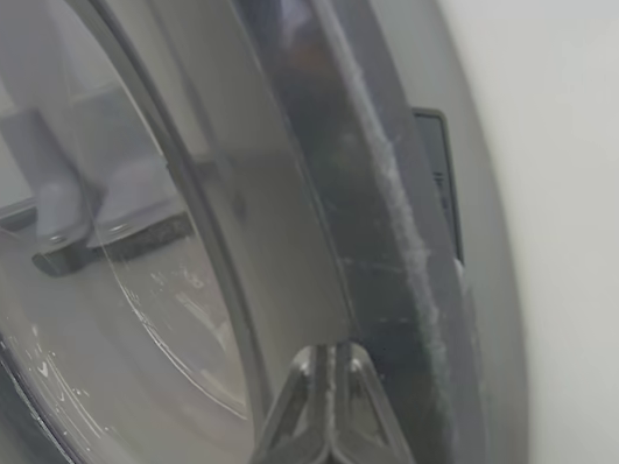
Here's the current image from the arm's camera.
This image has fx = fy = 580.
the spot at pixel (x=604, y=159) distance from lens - 0.106m
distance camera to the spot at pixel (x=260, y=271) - 0.123m
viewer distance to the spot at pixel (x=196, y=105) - 0.116m
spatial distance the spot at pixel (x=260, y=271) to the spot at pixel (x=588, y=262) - 0.067m
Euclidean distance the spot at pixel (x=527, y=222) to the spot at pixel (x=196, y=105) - 0.070m
